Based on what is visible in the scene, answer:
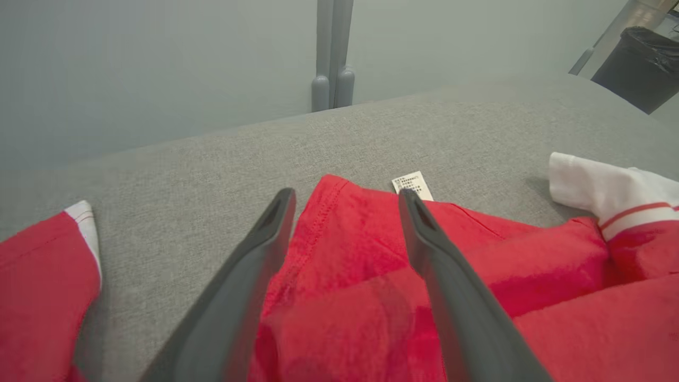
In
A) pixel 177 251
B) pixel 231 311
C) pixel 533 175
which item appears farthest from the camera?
pixel 533 175

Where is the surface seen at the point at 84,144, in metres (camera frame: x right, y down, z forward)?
(-0.478, -0.072, 0.469)

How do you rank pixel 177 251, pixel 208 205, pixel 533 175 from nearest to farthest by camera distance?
pixel 177 251, pixel 208 205, pixel 533 175

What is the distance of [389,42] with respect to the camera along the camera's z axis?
0.573m

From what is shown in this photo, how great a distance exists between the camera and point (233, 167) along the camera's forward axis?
237mm

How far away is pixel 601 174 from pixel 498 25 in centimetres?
65.2

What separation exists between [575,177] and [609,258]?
6.6cm

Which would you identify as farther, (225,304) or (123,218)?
(123,218)

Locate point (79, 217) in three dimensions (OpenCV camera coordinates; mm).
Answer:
(-185, 26, 178)

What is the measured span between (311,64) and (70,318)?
52.5 centimetres

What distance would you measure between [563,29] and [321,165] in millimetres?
978

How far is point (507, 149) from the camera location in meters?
0.283

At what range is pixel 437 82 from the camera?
72.2cm

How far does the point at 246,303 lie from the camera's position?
2.57 inches

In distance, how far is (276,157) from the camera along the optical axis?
25.0 centimetres

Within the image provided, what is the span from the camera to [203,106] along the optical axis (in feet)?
1.671

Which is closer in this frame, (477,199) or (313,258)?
(313,258)

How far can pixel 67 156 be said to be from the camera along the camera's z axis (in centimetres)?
46.6

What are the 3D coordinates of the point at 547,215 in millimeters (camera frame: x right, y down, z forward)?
(187, 30, 226)

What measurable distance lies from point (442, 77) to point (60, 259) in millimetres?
809

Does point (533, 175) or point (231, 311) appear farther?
point (533, 175)

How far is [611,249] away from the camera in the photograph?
16.6 cm

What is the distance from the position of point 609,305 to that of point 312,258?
164 mm
